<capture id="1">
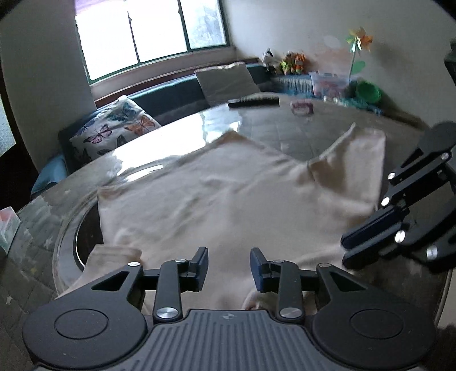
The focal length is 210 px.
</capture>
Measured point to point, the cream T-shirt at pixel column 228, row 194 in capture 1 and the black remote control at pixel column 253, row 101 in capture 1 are 469 mm apart.
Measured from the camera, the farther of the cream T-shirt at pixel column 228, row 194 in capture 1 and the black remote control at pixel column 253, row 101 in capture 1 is the black remote control.
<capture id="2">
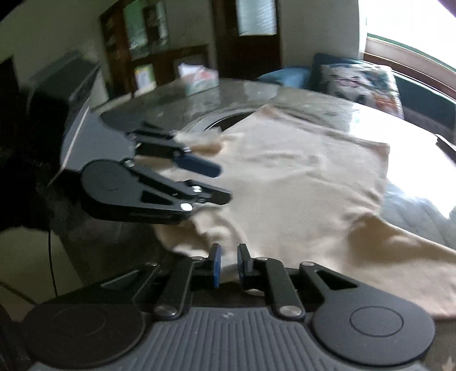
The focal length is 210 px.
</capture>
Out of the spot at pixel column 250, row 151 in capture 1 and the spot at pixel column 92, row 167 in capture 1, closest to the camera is the spot at pixel column 250, row 151 in capture 1.
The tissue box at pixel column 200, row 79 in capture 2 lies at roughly 582 mm from the camera.
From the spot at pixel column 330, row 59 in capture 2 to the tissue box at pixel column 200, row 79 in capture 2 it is 1504 mm.
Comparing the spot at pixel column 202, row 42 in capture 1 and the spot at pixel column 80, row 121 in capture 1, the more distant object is the spot at pixel column 202, row 42 in capture 1.
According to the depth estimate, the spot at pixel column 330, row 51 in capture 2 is 1427 mm from the camera.
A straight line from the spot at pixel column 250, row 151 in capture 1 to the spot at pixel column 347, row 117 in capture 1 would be 307 mm long.
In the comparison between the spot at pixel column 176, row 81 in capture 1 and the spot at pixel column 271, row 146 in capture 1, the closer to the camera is the spot at pixel column 271, row 146 in capture 1.
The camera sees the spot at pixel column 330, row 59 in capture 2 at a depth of 1376 mm.
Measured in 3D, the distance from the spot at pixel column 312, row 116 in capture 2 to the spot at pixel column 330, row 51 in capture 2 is 1705 mm.
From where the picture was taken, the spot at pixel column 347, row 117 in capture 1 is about 443 mm away.
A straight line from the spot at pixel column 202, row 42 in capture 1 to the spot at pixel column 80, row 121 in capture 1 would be 2070 mm long.
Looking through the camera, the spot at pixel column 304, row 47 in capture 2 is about 1544 mm away.
